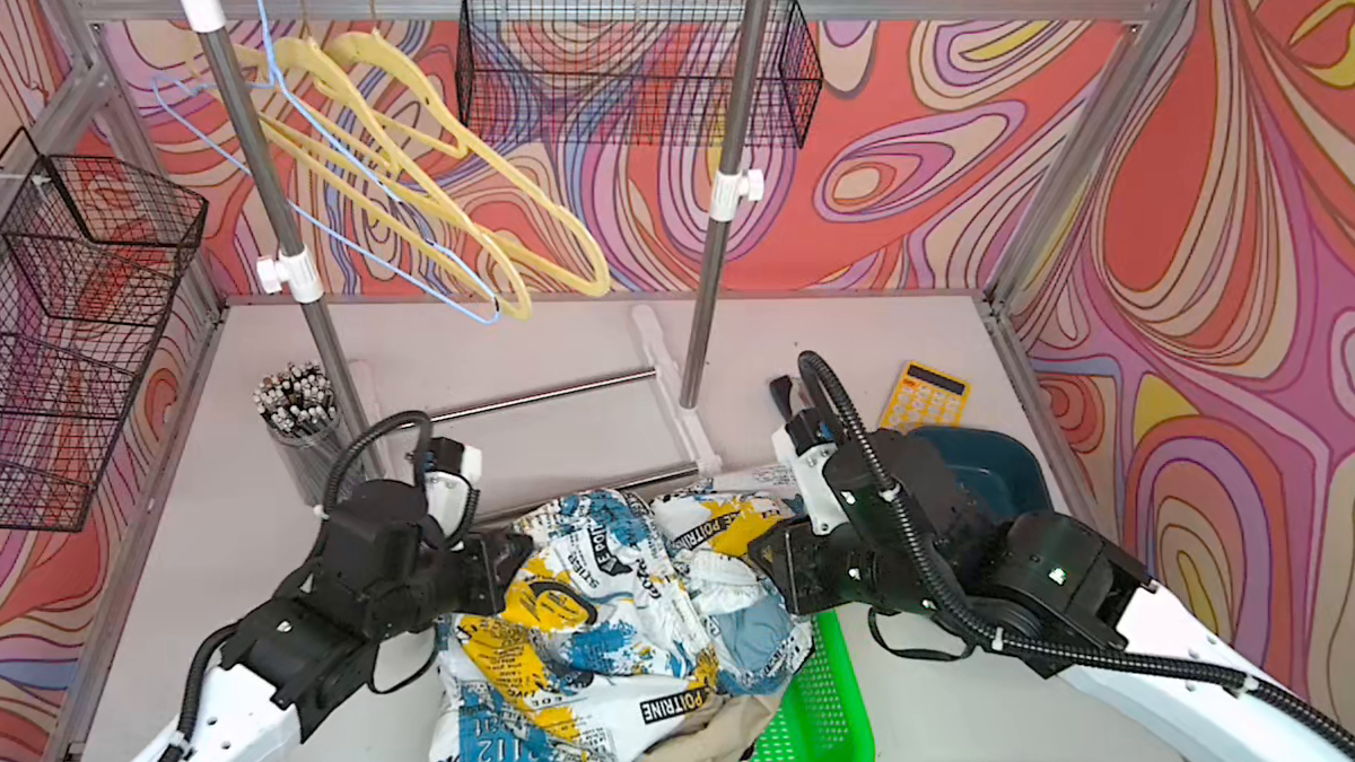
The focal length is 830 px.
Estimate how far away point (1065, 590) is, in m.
0.46
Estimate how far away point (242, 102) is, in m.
0.59
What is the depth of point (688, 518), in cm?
84.7
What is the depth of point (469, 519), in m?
0.64
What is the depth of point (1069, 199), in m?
1.10
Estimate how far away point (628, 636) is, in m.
0.75
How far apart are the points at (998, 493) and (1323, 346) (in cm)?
35.6
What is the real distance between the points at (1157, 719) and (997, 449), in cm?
58.3
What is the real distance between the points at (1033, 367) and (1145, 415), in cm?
24.0
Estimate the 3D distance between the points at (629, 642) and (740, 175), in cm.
44.3
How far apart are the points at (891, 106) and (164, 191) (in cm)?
85.3
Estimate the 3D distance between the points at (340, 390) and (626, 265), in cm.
53.5
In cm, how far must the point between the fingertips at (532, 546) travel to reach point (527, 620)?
6.7
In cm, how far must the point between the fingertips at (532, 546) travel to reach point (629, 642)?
12.6
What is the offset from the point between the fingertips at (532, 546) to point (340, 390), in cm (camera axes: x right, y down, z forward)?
-19.7, -14.4, 6.9
